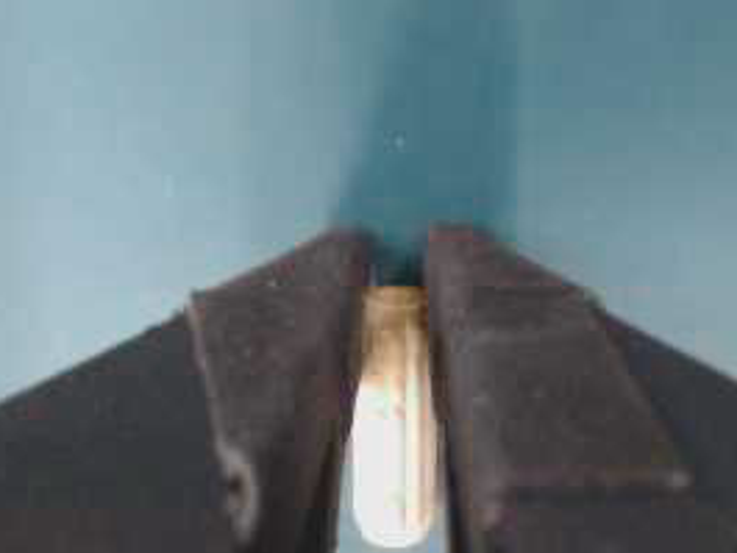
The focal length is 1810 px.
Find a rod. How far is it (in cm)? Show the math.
Location: (393, 432)
Endpoints: (393, 284), (393, 548)
Span in the image = 548 − 284 = 264 px
True span ≈ 2.6 cm
Distance = focal length × true span / span in the image = 1810 × 2.6 / 264 = 17.8 cm
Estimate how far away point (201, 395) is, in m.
0.108
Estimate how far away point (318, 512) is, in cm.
12.8
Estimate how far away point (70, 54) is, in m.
0.169
